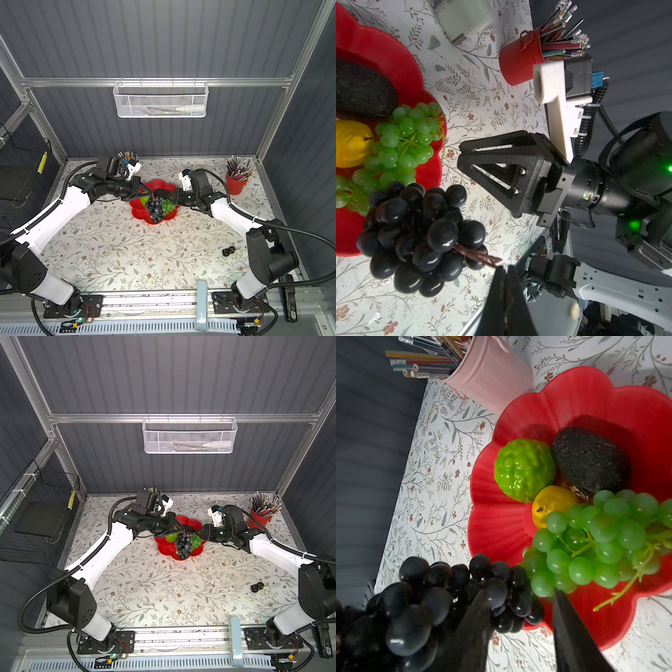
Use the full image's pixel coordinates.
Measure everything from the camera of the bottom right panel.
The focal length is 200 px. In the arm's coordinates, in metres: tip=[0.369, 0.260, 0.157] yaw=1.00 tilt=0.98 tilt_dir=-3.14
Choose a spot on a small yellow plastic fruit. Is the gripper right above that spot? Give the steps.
Small yellow plastic fruit: pixel (551, 500)
Spot straight below the gripper: (581, 584)
Error right in the picture ≈ -0.032 m
Error up in the picture ≈ 0.066 m
Picture right, in the arm's axes = (cos(yaw), sin(yaw)) = (cos(1.00), sin(1.00)) = (0.540, 0.841)
Picture up, in the arm's axes = (-sin(yaw), cos(yaw)) = (-0.841, 0.540)
Move = error right × picture right + error up × picture up = -0.032 × (0.540, 0.841) + 0.066 × (-0.841, 0.540) = (-0.073, 0.009) m
Target = tip + move = (0.369, 0.260) + (-0.073, 0.009) = (0.296, 0.269) m
Distance to move = √((-0.073)² + 0.009²) = 0.074 m
Lined up (within 0.02 m)? 0.074 ≥ 0.02, so no
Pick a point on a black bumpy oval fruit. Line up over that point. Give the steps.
Black bumpy oval fruit: pixel (590, 460)
Spot straight below the gripper: (581, 584)
Error right in the picture ≈ 0.012 m
Error up in the picture ≈ 0.092 m
Picture right, in the arm's axes = (cos(yaw), sin(yaw)) = (cos(1.00), sin(1.00)) = (0.540, 0.841)
Picture up, in the arm's axes = (-sin(yaw), cos(yaw)) = (-0.841, 0.540)
Move = error right × picture right + error up × picture up = 0.012 × (0.540, 0.841) + 0.092 × (-0.841, 0.540) = (-0.071, 0.060) m
Target = tip + move = (0.369, 0.260) + (-0.071, 0.060) = (0.298, 0.320) m
Distance to move = √((-0.071)² + 0.060²) = 0.093 m
Lined up before the move (within 0.02 m)? 0.093 ≥ 0.02, so no
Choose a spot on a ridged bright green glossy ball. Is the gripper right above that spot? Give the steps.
Ridged bright green glossy ball: pixel (523, 468)
Spot straight below the gripper: (581, 584)
Error right in the picture ≈ -0.056 m
Error up in the picture ≈ 0.101 m
Picture right, in the arm's axes = (cos(yaw), sin(yaw)) = (cos(1.00), sin(1.00)) = (0.540, 0.841)
Picture up, in the arm's axes = (-sin(yaw), cos(yaw)) = (-0.841, 0.540)
Move = error right × picture right + error up × picture up = -0.056 × (0.540, 0.841) + 0.101 × (-0.841, 0.540) = (-0.115, 0.007) m
Target = tip + move = (0.369, 0.260) + (-0.115, 0.007) = (0.254, 0.267) m
Distance to move = √((-0.115)² + 0.007²) = 0.115 m
Lined up (within 0.02 m)? 0.115 ≥ 0.02, so no
